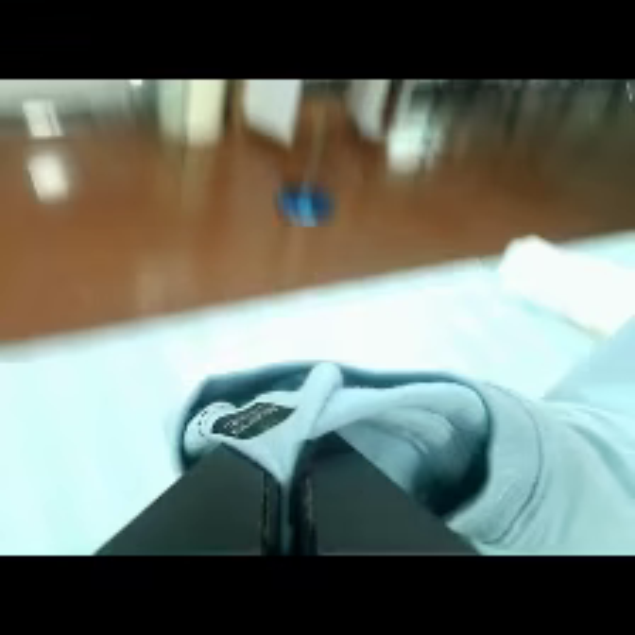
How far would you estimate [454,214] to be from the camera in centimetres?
248.7

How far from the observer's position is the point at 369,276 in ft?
7.01

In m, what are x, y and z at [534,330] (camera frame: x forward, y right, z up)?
(1.085, 0.380, -0.003)

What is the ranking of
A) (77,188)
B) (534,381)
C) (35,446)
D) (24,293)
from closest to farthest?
(35,446) → (534,381) → (24,293) → (77,188)

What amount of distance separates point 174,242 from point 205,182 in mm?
363

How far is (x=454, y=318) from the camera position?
1.07 metres

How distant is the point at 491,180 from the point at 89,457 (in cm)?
231.9

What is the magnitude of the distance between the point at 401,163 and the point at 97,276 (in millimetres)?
1343

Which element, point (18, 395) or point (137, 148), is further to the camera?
point (137, 148)

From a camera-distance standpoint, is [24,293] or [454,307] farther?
[24,293]

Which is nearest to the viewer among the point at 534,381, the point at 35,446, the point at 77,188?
the point at 35,446

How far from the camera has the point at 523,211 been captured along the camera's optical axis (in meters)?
2.60

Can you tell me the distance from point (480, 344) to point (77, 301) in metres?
1.17

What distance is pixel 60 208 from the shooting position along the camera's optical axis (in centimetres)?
209.9

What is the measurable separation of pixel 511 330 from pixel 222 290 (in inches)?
41.25

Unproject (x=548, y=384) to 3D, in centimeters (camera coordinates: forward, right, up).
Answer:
(99.9, 37.1, -8.2)

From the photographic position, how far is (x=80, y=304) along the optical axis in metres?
1.81

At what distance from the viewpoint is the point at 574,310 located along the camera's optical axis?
1.14m

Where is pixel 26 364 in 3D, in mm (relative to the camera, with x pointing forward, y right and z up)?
(860, -340, -45)

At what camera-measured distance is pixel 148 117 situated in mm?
2603

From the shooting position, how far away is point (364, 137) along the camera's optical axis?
2.81 meters

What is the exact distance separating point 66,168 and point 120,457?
5.649 ft

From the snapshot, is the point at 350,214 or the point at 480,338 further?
the point at 350,214
